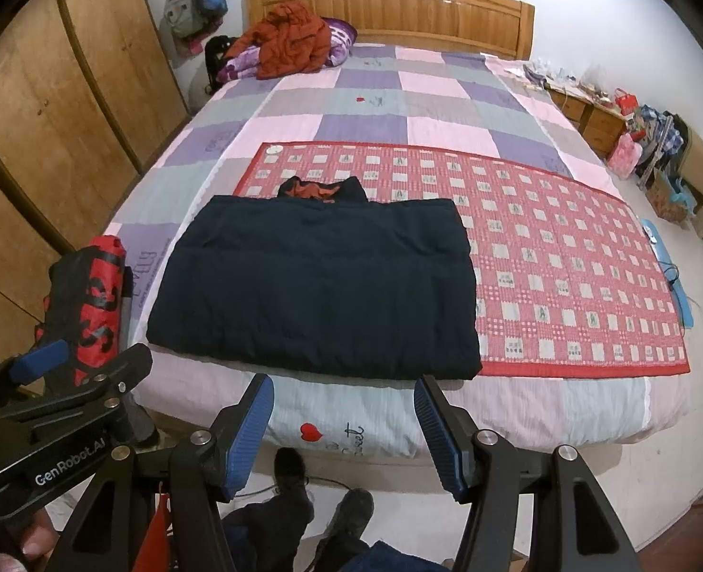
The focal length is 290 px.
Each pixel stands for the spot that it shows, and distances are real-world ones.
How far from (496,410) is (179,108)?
2792mm

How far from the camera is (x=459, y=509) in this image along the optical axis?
69.8 cm

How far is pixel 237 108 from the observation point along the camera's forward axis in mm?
1076

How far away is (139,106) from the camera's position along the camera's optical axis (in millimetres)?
1383

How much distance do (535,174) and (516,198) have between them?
0.19 meters

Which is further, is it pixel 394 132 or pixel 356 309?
pixel 394 132

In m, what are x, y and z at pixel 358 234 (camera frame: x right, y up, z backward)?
(0.014, 0.099, -0.552)

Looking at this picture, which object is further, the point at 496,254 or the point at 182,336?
the point at 496,254

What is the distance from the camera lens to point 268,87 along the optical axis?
3.887ft

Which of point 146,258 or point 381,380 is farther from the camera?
point 146,258

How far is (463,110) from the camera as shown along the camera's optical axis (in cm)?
98.4

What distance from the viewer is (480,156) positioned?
80.2cm

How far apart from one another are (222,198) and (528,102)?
61.64 inches

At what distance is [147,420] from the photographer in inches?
22.45

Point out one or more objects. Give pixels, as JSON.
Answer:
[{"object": "headboard", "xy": [388, 17]}]

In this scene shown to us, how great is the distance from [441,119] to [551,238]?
2.018ft

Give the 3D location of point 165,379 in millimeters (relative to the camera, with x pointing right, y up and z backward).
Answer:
(-371, -181, -472)

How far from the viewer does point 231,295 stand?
0.48 m
